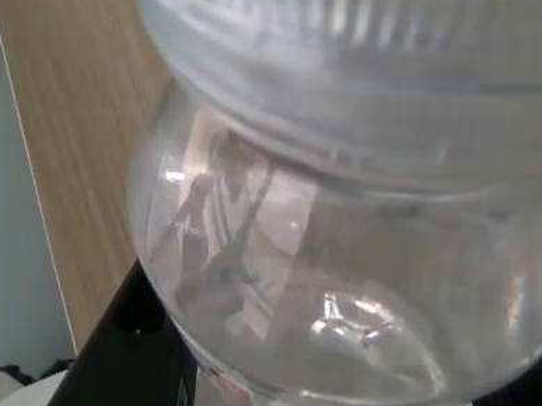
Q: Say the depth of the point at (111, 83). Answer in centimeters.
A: 26.1
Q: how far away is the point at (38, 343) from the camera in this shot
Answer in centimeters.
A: 78.5
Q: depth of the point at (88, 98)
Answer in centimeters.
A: 25.6
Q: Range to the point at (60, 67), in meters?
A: 0.266
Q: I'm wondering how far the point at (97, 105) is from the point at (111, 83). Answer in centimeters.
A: 1.7
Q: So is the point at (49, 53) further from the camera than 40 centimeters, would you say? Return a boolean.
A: false
